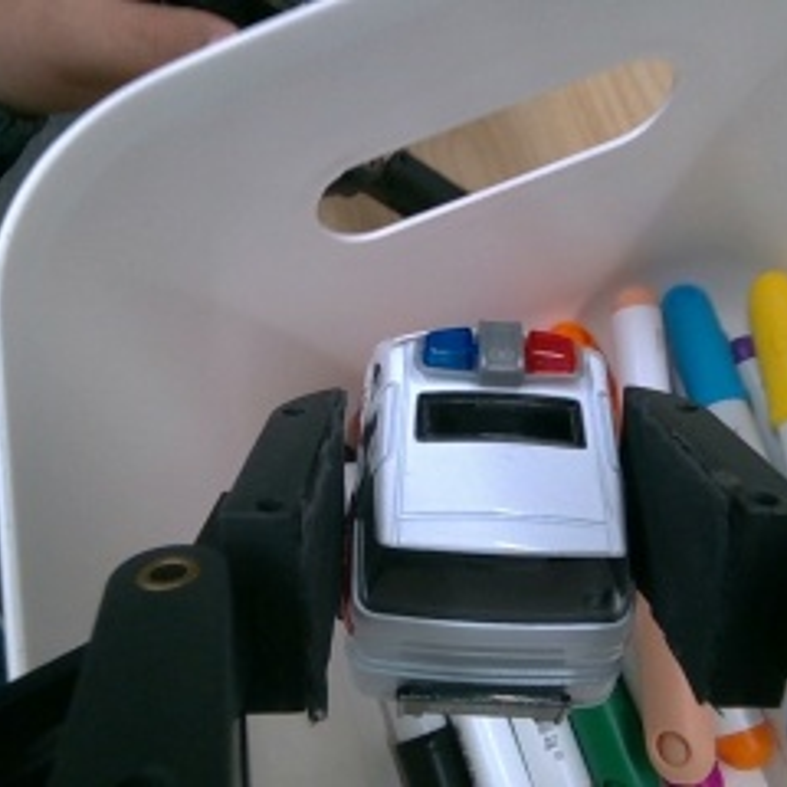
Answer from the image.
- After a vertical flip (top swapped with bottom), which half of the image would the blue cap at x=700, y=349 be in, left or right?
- Right
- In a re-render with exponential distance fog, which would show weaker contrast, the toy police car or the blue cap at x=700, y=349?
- The blue cap
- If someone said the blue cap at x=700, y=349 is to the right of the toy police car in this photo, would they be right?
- Yes
